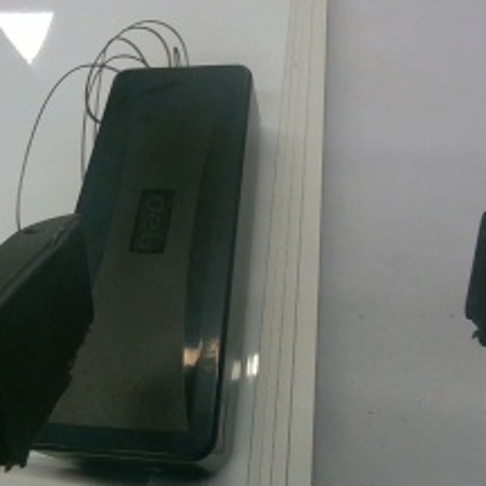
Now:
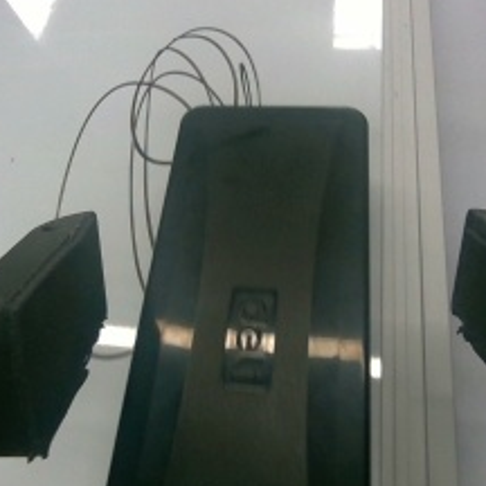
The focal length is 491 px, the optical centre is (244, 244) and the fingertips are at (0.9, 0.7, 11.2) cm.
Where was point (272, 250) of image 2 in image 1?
[172, 164]
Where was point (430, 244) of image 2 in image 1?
[310, 193]
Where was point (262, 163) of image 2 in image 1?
[171, 106]
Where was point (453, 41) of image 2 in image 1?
[348, 25]
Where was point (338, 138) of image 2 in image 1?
[229, 86]
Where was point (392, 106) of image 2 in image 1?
[291, 74]
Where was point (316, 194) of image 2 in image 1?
[209, 125]
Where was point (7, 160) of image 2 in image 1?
out of view
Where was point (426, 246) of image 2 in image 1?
[306, 193]
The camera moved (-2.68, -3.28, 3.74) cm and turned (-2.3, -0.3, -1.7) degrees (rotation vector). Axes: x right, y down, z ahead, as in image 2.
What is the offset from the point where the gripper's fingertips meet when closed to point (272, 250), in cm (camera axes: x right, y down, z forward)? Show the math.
In image 1: (172, 164)
Lens distortion: small
With the camera's turn undone = (172, 164) rotated by (2.3, 0.3, 1.7) degrees = (177, 142)
Disparity in y = 142 − 250 = -108 px
Pixels from centre = 142 − 244 = -102 px
Depth = (focal length × move down − pixels from centre × move ahead) ÷ disparity = (491 × (-3.28) − (-102) × 3.74) ÷ (-108) = (-1610.48 − (-381.48)) ÷ (-108) = -1229 ÷ (-108) = 11.4 cm
Right of the camera = (x − centre x) × depth ÷ focal length = (272 − 244) × 11.4 ÷ 491 = 0.7 cm
Down from the camera = (y − centre y) × depth ÷ focal length = (250 − 244) × 11.4 ÷ 491 = 0.1 cm
From the fingertips = (right, down, depth) − fingertips = (0.7, 0.1, 11.4) − (0.9, 0.7, 11.2) = (-0.2, -0.6, 0.2) cm
Is that point where the fingertips would close? yes
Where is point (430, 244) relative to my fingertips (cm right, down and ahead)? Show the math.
In image 1: (310, 193)
Lens distortion: small
With the camera's turn undone = (310, 193) rotated by (2.3, 0.3, 1.7) degrees = (315, 175)
Disparity in x = 315 − 430 = -115 px
Pixels from centre = 315 − 244 = 71 px
Depth = (focal length × move right − pixels from centre × move ahead) ÷ disparity = (491 × (-2.68) − 71 × 3.74) ÷ (-115) = (-1315.88 − 265.54) ÷ (-115) = -1581.42 ÷ (-115) = 13.8 cm
Right of the camera = (x − centre x) × depth ÷ focal length = (430 − 244) × 13.8 ÷ 491 = 5.2 cm
Down from the camera = (y − centre y) × depth ÷ focal length = (244 − 244) × 13.8 ÷ 491 = 0.0 cm
From the fingertips = (right, down, depth) − fingertips = (5.2, 0.0, 13.8) − (0.9, 0.7, 11.2) = (4.3, -0.7, 2.6) cm
Is that point where the fingertips would close? no
